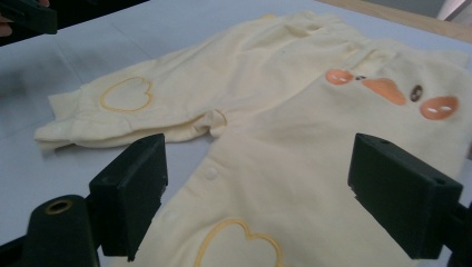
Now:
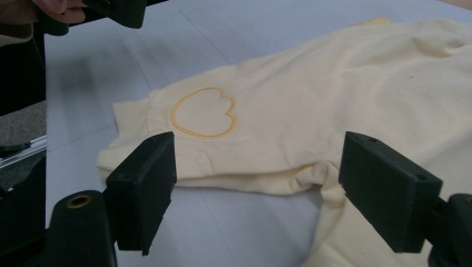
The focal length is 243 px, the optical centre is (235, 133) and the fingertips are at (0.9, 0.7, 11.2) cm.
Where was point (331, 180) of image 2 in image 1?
[216, 121]
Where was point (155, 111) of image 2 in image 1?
[86, 97]
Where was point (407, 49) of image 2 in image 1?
[284, 34]
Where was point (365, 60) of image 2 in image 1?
[254, 44]
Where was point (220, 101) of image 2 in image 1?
[141, 85]
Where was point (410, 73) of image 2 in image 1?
[283, 50]
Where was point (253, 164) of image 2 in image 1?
[162, 121]
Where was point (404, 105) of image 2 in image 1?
[278, 71]
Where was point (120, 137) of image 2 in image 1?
[57, 119]
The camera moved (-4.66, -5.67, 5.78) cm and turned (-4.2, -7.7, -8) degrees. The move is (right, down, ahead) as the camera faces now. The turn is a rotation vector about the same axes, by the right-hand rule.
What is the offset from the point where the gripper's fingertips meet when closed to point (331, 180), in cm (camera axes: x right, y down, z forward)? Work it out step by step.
Same point in image 1: (216, 121)
Lens distortion: small
Corrected for the turn = (216, 121) rotated by (4.2, 7.7, 8) degrees = (252, 103)
Disparity in x = 252 − 331 = -79 px
Pixels from centre = 252 − 235 = 17 px
Depth = (focal length × move right − pixels from centre × move ahead) / disparity = (243 × (-4.66) − 17 × 5.78) / (-79) = (-1132.38 − 98.26) / (-79) = -1230.64 / (-79) = 15.6 cm
Right of the camera = (x − centre x) × depth / focal length = (331 − 235) × 15.6 / 243 = 6.2 cm
Down from the camera = (y − centre y) × depth / focal length = (180 − 133) × 15.6 / 243 = 3.0 cm
Offset = (right, down, depth) − fingertips = (6.2, 3.0, 15.6) − (0.9, 0.7, 11.2) = (5.3, 2.3, 4.4) cm
Would closing now pinch that exact spot? no
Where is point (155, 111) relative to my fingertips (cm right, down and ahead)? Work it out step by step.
Same point in image 1: (86, 97)
Lens distortion: small
Corrected for the turn = (86, 97) rotated by (4.2, 7.7, 8) degrees = (133, 64)
Disparity in y = 64 − 111 = -47 px
Pixels from centre = 64 − 133 = -69 px
Depth = (focal length × move down − pixels from centre × move ahead) / disparity = (243 × (-5.67) − (-69) × 5.78) / (-47) = (-1377.81 − (-398.82)) / (-47) = -978.99 / (-47) = 20.8 cm
Right of the camera = (x − centre x) × depth / focal length = (155 − 235) × 20.8 / 243 = -6.8 cm
Down from the camera = (y − centre y) × depth / focal length = (111 − 133) × 20.8 / 243 = -1.9 cm
Offset = (right, down, depth) − fingertips = (-6.8, -1.9, 20.8) − (0.9, 0.7, 11.2) = (-7.7, -2.6, 9.6) cm
Would closing now pinch that exact spot? no
